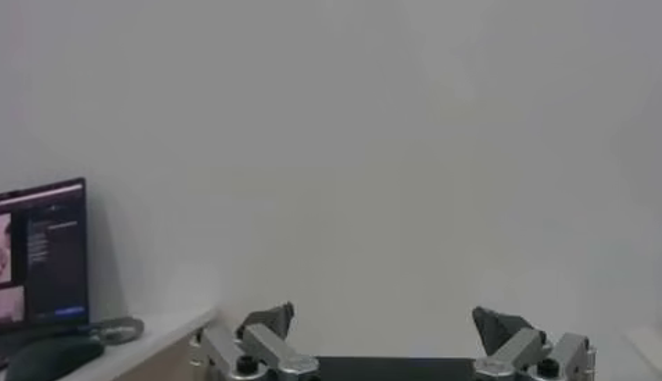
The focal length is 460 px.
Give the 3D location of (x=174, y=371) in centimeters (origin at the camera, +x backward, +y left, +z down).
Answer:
(-81.9, 27.7, 32.1)

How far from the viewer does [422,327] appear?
0.706m

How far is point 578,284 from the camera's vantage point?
64.7 centimetres

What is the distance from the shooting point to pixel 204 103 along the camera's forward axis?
79.3cm

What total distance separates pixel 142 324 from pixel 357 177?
378 millimetres

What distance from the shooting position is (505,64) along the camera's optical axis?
0.668 metres

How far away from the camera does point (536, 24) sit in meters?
0.657

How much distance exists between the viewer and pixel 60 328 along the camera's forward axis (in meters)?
0.785

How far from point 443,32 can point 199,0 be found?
0.410 m

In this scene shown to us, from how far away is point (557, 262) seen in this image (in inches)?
25.74

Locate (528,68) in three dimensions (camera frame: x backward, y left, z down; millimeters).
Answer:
(-660, -291, -179)

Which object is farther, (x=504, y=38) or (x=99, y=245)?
(x=99, y=245)

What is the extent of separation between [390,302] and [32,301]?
24.13 inches

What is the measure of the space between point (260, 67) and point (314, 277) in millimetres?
353

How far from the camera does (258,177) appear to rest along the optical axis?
2.526 ft

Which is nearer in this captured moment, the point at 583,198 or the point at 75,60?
the point at 583,198

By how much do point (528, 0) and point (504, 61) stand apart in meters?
0.093

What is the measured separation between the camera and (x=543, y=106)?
0.655 m

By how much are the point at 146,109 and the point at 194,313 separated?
1.181 feet

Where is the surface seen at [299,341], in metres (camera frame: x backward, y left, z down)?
(-0.758, 0.052, 0.250)
